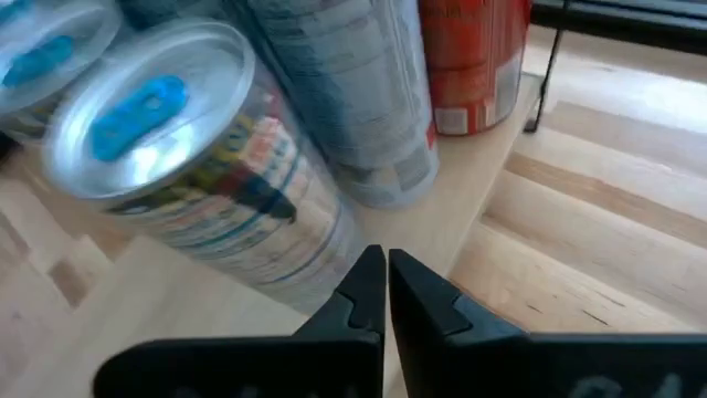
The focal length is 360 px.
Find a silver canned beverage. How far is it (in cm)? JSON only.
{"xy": [347, 42], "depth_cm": 10.7}
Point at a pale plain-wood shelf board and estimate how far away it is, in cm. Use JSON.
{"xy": [162, 297], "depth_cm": 21.8}
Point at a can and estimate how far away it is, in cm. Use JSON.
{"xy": [475, 29], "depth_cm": 14.5}
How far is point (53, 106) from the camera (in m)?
0.100
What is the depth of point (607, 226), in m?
0.212
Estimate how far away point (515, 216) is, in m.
0.229
